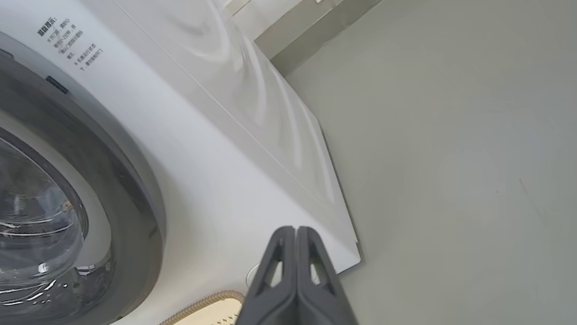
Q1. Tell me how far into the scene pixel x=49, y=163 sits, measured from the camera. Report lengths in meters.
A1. 0.335 m.

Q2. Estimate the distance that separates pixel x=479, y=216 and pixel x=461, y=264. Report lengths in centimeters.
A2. 6.8 cm.

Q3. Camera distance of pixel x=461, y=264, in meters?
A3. 0.455 m.

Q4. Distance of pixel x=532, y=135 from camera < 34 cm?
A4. No.

